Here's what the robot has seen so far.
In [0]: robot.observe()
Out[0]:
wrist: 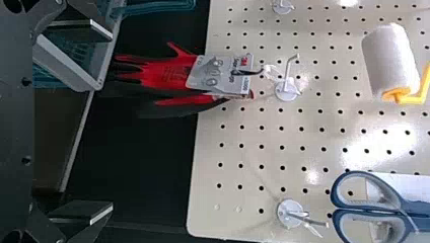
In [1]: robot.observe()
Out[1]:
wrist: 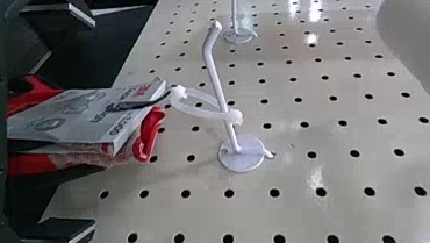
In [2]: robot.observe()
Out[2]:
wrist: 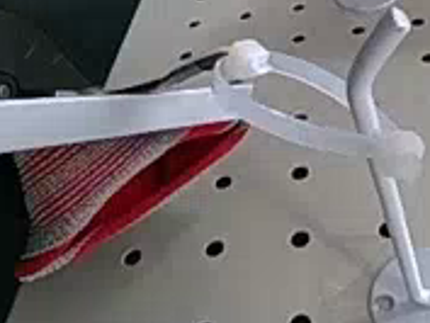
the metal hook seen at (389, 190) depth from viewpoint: 10.5 centimetres.
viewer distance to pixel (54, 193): 14.0 centimetres.
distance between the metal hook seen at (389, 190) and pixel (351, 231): 6.8 centimetres.
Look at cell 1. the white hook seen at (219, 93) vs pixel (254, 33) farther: Pixel (254, 33).
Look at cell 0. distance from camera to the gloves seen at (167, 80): 31.7 centimetres.
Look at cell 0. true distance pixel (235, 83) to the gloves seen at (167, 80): 9.9 centimetres.
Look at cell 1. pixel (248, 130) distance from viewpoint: 19.9 centimetres.
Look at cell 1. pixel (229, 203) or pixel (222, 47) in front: Pixel (229, 203).
